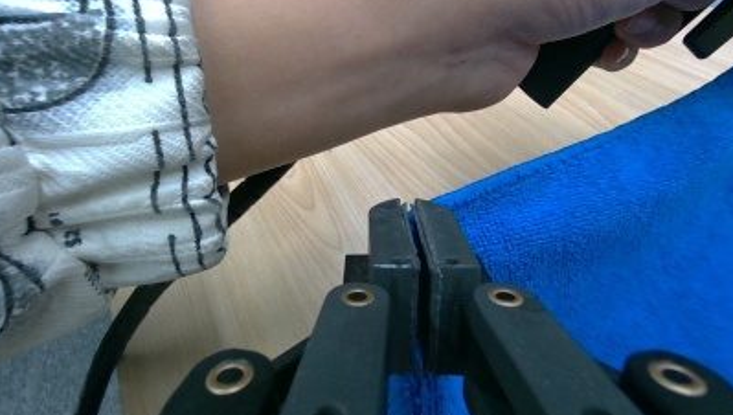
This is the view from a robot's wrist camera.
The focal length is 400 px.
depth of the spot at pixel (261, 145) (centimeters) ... 12
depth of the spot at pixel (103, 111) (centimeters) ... 9
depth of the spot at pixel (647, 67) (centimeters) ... 34
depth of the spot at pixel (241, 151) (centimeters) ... 12
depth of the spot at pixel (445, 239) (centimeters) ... 9
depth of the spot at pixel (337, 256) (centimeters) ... 23
